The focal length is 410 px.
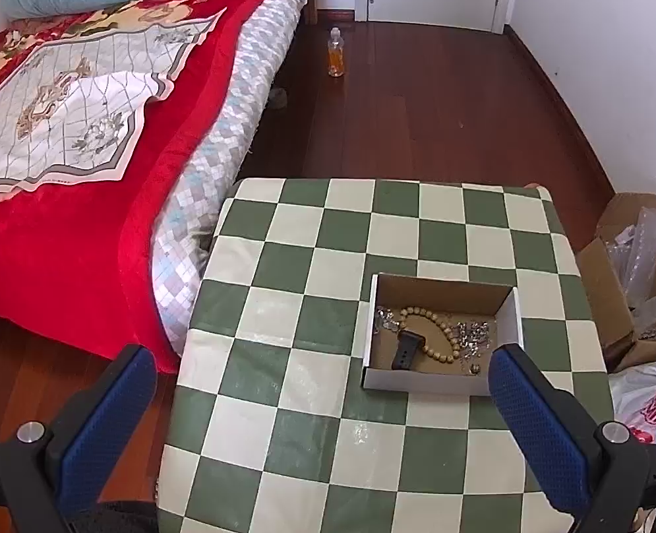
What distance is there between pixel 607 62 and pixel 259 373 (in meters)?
1.53

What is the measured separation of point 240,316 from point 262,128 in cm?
112.0

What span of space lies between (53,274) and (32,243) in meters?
0.07

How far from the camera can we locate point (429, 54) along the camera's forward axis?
1.84 metres

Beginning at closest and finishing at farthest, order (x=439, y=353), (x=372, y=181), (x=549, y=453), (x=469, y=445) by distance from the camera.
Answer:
1. (x=549, y=453)
2. (x=469, y=445)
3. (x=439, y=353)
4. (x=372, y=181)

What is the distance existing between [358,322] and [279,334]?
0.10m

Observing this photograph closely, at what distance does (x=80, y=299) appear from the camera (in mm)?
600

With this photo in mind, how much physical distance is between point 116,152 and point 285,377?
1.635 ft

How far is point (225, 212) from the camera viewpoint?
2.087 feet

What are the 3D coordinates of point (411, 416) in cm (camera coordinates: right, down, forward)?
(9.8, 17.7, 44.7)

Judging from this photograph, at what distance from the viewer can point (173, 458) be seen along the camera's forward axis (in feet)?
1.36

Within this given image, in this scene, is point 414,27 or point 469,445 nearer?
point 469,445

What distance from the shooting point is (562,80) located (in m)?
1.46

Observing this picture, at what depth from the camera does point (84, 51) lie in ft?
3.36

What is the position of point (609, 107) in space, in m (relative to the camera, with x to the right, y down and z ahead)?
(1.029, -0.544, 1.124)

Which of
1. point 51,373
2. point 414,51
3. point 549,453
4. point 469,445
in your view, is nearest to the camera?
point 549,453

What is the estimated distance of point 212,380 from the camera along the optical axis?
0.48 meters

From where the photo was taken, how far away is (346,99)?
62.43 inches

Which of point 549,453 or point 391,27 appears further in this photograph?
point 391,27

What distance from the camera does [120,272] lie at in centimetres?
54.9

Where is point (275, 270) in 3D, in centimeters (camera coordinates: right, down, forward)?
(-7.3, 0.6, 57.0)

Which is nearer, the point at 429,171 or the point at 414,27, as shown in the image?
the point at 429,171

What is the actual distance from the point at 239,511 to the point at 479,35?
2.52 m
